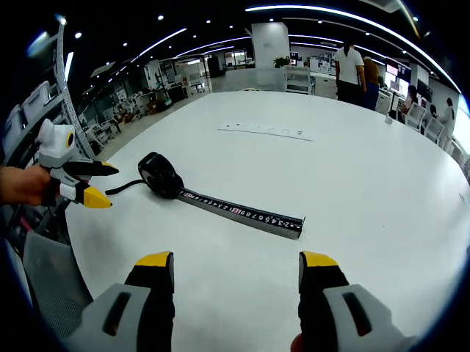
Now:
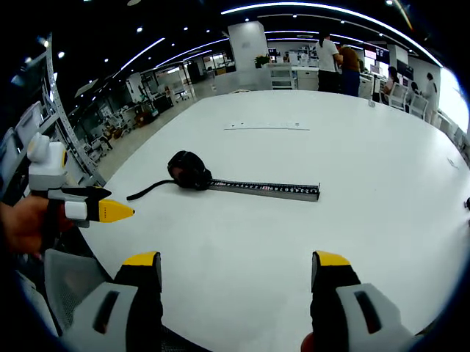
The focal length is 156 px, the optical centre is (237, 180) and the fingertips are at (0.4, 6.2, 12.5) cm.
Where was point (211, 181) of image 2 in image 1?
[180, 190]
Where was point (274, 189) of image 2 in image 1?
[246, 214]
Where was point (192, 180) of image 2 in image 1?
[158, 185]
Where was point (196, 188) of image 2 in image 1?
[163, 195]
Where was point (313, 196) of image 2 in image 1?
[293, 232]
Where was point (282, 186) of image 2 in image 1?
[256, 212]
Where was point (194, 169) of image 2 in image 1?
[160, 175]
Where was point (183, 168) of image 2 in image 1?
[150, 172]
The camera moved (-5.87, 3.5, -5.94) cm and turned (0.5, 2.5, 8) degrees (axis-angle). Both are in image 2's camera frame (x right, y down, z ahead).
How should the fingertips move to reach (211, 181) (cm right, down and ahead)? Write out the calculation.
Match in image 1: (180, 190)
Lens distortion: small
Corrected for the turn = (180, 190) rotated by (-0.5, -2.5, -8) degrees = (174, 200)
Disparity in x = 174 - 211 = -37 px
Pixels from centre = 174 - 237 = -63 px
Depth = (focal length * move right - pixels from centre * move ahead) / disparity = (156 * (-5.87) - (-63) * (-5.94)) / (-37) = (-915.72 - 374.22) / (-37) = -1289.94 / (-37) = 34.9 cm
Right of the camera ~ -6.0 cm
Down from the camera ~ 0.1 cm
Offset = (right, down, depth) - fingertips = (-6.0, 0.1, 34.9) - (0.4, 6.2, 12.5) = (-6.4, -6.1, 22.4) cm
If I closed now, would that point be between the fingertips? no
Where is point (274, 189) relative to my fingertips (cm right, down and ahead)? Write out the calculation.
Match in image 1: (246, 214)
Lens distortion: small
Corrected for the turn = (246, 214) rotated by (-0.5, -2.5, -8) degrees = (244, 214)
Disparity in x = 244 - 274 = -30 px
Pixels from centre = 244 - 237 = 7 px
Depth = (focal length * move right - pixels from centre * move ahead) / disparity = (156 * (-5.87) - 7 * (-5.94)) / (-30) = (-915.72 - (-41.58)) / (-30) = -874.14 / (-30) = 29.1 cm
Right of the camera = (x - centre x) * depth / focal length = (274 - 237) * 29.1 / 156 = 6.9 cm
Down from the camera = (y - centre y) * depth / focal length = (189 - 180) * 29.1 / 156 = 1.7 cm
Offset = (right, down, depth) - fingertips = (6.9, 1.7, 29.1) - (0.4, 6.2, 12.5) = (6.5, -4.5, 16.6) cm
If I closed now, would that point be between the fingertips? no
